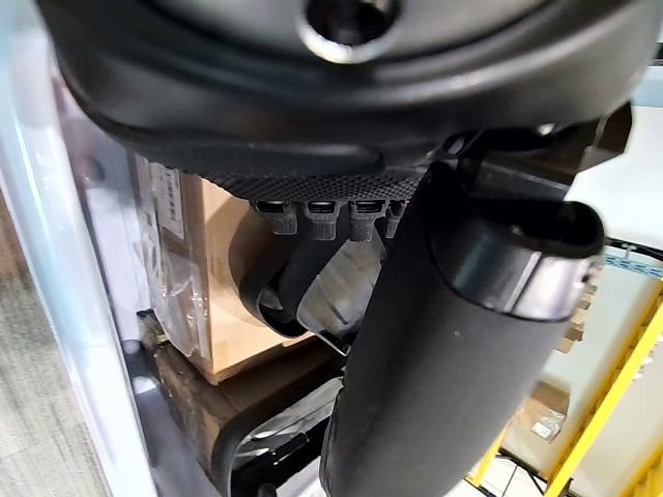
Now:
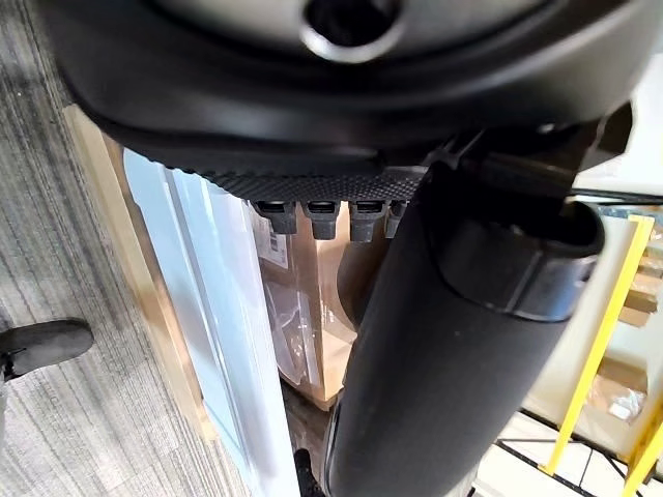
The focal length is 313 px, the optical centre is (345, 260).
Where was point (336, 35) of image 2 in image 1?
on the gripper
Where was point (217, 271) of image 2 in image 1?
[56, 228]
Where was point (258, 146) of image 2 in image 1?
on the gripper
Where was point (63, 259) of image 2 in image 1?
out of view
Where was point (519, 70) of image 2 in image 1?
on the gripper
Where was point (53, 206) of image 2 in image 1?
out of view
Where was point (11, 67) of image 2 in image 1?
out of view
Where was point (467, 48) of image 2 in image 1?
on the gripper
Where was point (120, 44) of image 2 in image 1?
on the gripper
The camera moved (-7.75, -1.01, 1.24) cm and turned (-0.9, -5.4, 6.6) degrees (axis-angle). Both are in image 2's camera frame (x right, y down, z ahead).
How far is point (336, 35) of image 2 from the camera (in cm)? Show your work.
In image 1: it moves with the camera, so can't triangulate
Estimated depth ≈ 4.1 cm
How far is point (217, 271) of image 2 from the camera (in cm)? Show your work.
In image 1: (56, 228)
Lens distortion: small
Corrected for the turn = (56, 228) rotated by (0.9, 5.4, -6.6) degrees = (104, 255)
Disparity in x = 104 - 217 = -113 px
Pixels from centre = 104 - 345 = -241 px
Depth = (focal length * move right - pixels from centre * move ahead) / disparity = (313 * (-7.75) - (-241) * 1.24) / (-113) = (-2425.75 - (-298.84)) / (-113) = -2126.91 / (-113) = 18.8 cm
